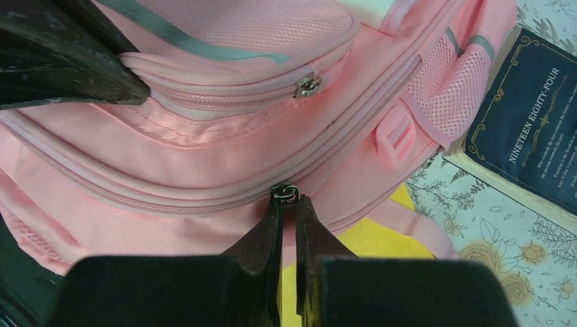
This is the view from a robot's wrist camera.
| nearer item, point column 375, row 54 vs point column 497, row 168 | point column 375, row 54 |
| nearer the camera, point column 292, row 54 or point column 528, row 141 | point column 292, row 54 |
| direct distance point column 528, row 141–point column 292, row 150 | 253 mm |
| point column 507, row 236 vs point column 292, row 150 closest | point column 292, row 150 |
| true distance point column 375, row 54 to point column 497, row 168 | 187 mm |
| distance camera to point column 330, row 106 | 141 mm |
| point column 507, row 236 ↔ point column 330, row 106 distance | 255 mm |
